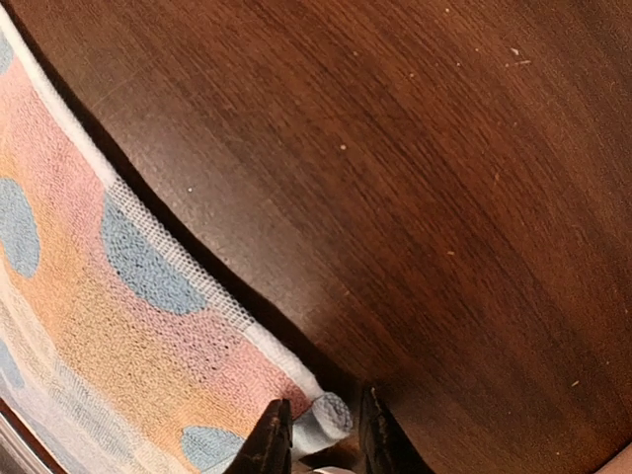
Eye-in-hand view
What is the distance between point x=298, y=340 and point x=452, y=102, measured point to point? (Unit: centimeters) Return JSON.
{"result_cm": 7.4}

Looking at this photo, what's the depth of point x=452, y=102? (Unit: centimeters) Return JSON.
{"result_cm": 6.8}

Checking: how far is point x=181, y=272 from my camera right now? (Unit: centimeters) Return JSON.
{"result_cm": 9.3}

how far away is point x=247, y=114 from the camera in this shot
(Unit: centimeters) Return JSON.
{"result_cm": 7.8}

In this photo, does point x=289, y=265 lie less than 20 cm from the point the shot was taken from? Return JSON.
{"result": true}

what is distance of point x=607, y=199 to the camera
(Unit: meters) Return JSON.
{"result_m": 0.065}

